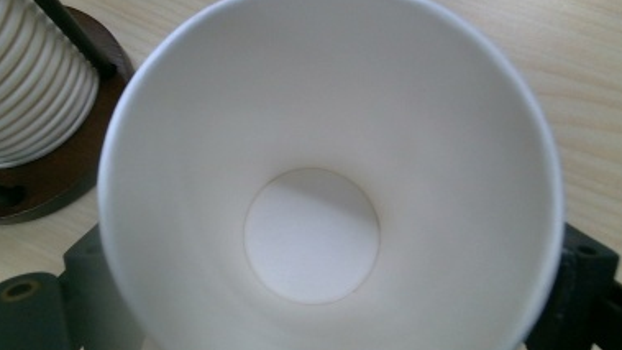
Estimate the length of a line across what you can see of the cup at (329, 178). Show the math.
True size ≈ 7.0 cm
Opposite edges: (100, 178), (560, 178)
Size in pixels = 560 - 100 = 460 px
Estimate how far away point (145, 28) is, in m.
0.177
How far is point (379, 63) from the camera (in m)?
0.089
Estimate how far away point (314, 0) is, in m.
0.078
